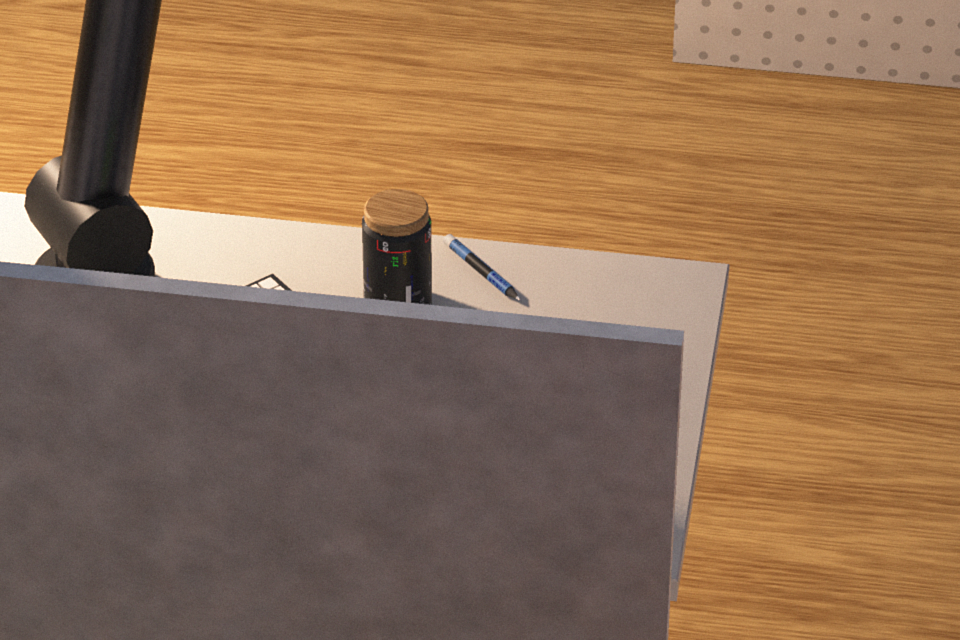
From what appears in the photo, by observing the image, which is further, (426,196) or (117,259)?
(426,196)

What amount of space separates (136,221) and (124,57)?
0.649 ft

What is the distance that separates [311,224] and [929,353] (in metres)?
1.215

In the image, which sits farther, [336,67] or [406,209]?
[336,67]

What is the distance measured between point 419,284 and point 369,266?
57 mm

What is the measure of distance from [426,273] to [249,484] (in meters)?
0.645

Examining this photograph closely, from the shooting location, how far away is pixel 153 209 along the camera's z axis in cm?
367.7

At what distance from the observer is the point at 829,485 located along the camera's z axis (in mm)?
4328

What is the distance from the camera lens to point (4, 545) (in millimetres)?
2993

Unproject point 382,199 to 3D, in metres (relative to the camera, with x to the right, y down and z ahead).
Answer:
(-0.104, -0.128, 3.470)

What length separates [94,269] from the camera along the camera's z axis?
3464mm

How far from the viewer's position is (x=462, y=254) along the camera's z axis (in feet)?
11.802

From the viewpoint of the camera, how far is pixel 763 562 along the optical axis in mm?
4213

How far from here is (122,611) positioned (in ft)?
9.918

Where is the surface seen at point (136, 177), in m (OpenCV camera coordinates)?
(-0.513, -0.213, 4.860)

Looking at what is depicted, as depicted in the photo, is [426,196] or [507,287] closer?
[507,287]

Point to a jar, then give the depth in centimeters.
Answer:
(397, 247), 344.7 centimeters

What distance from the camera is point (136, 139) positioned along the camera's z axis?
11.245ft
